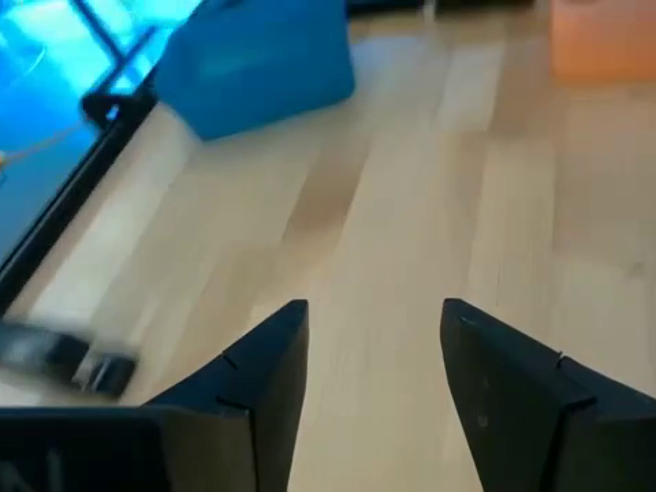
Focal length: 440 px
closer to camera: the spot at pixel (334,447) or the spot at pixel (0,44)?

spot at pixel (334,447)

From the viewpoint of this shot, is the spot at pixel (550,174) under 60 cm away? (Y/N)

Y

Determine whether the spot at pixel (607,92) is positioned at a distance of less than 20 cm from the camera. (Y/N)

N

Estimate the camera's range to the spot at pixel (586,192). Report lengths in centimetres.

29.3

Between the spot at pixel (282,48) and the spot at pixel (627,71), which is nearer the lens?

spot at pixel (627,71)

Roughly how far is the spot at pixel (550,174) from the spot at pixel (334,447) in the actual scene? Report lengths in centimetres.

23.3

